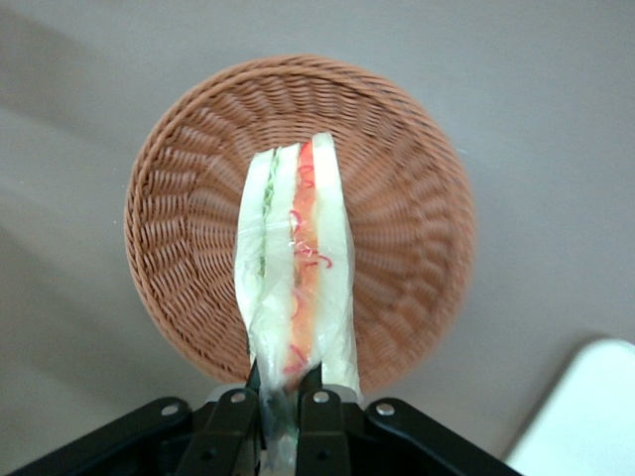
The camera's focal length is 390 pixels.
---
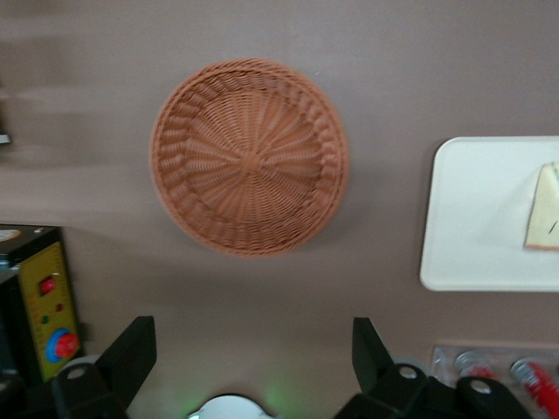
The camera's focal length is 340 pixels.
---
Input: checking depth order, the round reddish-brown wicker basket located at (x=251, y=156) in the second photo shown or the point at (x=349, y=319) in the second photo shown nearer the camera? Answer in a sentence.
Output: It looks like the round reddish-brown wicker basket located at (x=251, y=156) in the second photo shown is nearer.
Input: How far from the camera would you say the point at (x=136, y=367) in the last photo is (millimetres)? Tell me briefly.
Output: 130 millimeters.
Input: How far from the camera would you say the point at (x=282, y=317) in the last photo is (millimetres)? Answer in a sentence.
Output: That's 638 millimeters.
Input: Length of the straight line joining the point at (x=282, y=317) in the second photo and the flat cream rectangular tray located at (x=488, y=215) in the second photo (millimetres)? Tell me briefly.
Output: Straight line: 400 millimeters.
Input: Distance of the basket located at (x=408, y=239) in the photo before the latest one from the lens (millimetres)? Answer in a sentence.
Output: I'd estimate 348 millimeters.
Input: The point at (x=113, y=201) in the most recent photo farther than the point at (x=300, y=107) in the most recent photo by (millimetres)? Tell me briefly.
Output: by 83 millimeters
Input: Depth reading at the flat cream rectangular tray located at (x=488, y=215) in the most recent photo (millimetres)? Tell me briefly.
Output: Roughly 557 millimeters from the viewpoint.
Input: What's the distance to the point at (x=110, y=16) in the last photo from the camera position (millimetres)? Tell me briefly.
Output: 493 millimeters from the camera.
